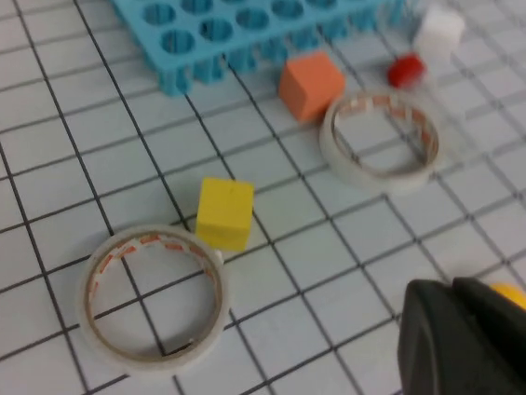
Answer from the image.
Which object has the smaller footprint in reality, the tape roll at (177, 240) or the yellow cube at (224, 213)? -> yellow cube
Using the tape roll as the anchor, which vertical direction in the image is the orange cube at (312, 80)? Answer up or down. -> up
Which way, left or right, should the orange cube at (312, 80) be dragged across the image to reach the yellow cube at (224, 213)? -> left
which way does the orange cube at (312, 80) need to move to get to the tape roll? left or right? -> left
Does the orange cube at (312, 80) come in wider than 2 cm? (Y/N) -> Y
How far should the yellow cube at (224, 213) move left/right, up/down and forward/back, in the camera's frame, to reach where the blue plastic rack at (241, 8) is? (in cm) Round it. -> right 1 / up 15 / forward 9
